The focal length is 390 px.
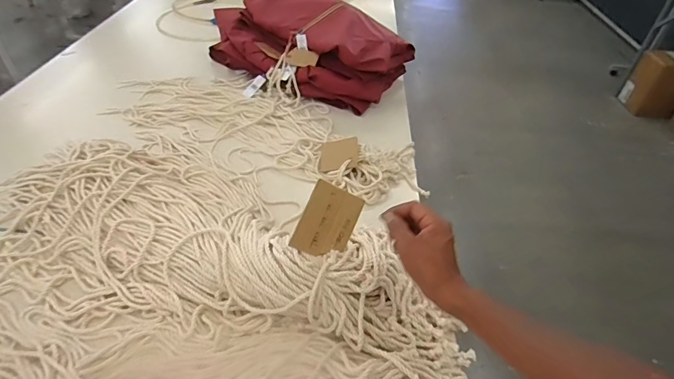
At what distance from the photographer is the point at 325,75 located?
3.692 feet

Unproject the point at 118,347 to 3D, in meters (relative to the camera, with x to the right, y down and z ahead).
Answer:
(-0.337, 0.242, 0.591)

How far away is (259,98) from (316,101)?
170 mm

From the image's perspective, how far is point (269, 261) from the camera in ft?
1.945

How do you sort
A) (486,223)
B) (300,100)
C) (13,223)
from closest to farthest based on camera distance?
(13,223) → (300,100) → (486,223)

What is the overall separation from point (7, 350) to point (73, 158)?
0.415 m

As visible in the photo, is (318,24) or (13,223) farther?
(318,24)

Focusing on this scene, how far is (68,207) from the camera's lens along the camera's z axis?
0.759m

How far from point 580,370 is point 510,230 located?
1.735 m

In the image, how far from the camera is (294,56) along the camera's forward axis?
3.848 ft

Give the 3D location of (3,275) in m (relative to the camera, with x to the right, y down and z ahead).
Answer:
(-0.586, 0.152, 0.676)

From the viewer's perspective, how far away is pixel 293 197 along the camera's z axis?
865 mm

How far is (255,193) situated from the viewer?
0.868 metres

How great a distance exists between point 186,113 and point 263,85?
0.818 ft

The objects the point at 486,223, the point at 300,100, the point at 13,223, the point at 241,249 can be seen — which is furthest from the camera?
the point at 486,223

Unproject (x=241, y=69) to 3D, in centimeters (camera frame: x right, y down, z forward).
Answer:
(-30.8, -38.3, 127.4)

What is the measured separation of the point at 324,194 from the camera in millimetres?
605

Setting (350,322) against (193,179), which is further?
(193,179)

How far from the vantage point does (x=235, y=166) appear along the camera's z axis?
0.932 meters

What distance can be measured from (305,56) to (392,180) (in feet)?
1.602

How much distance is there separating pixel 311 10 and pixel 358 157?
2.044ft

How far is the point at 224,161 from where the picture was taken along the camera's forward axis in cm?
94.7

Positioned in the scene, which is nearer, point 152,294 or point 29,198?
point 152,294
